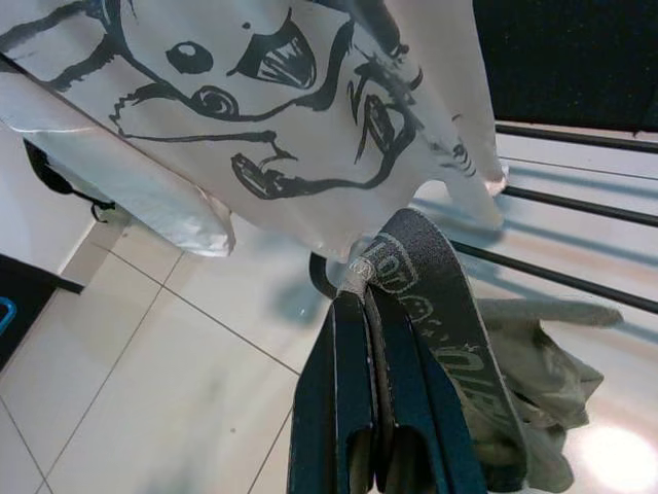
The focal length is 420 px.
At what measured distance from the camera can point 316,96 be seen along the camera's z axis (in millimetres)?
396

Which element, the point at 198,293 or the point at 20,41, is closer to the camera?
the point at 20,41

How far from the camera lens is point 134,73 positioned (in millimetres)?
361

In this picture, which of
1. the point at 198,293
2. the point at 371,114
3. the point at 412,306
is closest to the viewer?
the point at 412,306

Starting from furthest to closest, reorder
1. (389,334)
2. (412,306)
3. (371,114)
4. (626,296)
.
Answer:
(626,296) → (371,114) → (412,306) → (389,334)

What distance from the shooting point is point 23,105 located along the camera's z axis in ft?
1.126

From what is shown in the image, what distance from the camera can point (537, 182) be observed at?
77.5 centimetres

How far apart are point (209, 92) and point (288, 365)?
62.4 centimetres

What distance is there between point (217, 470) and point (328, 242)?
563 millimetres

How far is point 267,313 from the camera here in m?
0.947

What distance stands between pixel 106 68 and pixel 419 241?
0.356 m

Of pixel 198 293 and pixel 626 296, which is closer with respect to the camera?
pixel 626 296

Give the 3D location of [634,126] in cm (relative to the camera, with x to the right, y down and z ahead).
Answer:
(55.9, -20.8, 74.4)

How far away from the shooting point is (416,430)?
2.64 inches

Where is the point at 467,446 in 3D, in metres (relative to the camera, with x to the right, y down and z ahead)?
(0.023, 0.034, 0.069)

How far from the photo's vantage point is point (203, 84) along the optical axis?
37.6 centimetres

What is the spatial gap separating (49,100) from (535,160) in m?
0.781

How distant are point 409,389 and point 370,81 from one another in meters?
0.359

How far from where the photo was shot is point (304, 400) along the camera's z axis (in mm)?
74

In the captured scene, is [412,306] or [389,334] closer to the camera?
[389,334]

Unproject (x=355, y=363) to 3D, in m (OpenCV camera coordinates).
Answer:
(0.005, 0.023, 0.079)

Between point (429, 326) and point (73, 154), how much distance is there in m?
0.391

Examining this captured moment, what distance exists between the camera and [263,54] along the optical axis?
351 mm
